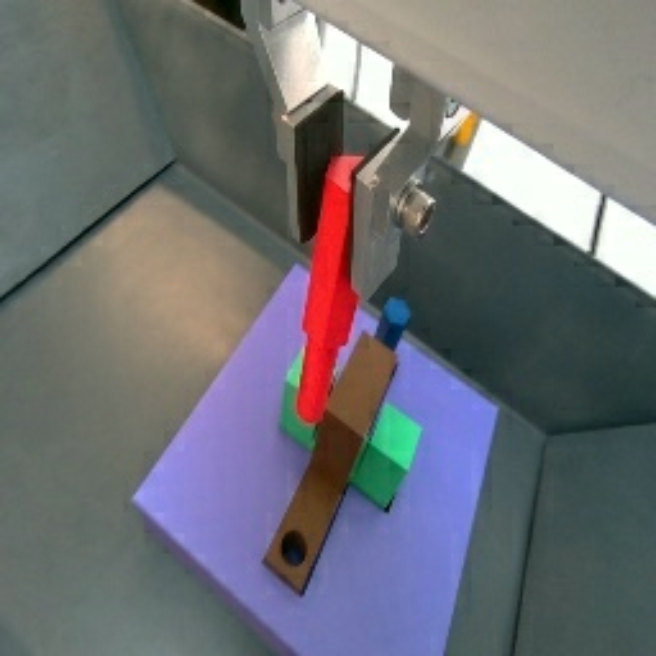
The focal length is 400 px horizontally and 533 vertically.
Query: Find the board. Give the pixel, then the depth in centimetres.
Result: (221, 490), 30 cm
